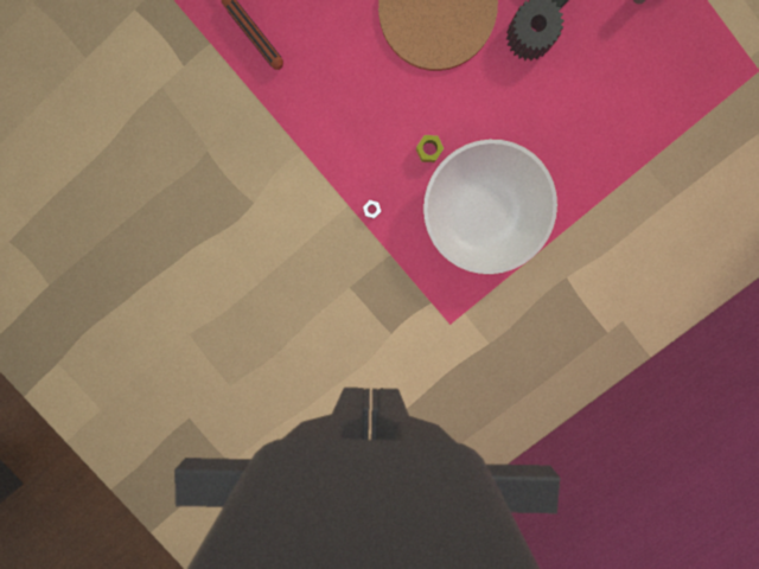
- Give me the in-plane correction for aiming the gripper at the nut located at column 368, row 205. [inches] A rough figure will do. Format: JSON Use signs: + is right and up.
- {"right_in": 0, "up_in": 4}
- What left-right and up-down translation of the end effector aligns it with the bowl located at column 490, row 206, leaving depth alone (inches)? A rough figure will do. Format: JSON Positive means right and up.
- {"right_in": 4, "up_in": 4}
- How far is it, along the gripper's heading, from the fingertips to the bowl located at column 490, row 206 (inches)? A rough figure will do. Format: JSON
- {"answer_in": 7}
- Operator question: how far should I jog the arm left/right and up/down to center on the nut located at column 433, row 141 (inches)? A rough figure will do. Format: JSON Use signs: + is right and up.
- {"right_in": 2, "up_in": 6}
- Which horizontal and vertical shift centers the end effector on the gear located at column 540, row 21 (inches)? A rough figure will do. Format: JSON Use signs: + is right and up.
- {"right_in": 5, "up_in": 9}
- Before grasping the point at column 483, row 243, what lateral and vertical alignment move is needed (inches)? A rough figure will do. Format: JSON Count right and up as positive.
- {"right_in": 4, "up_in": 2}
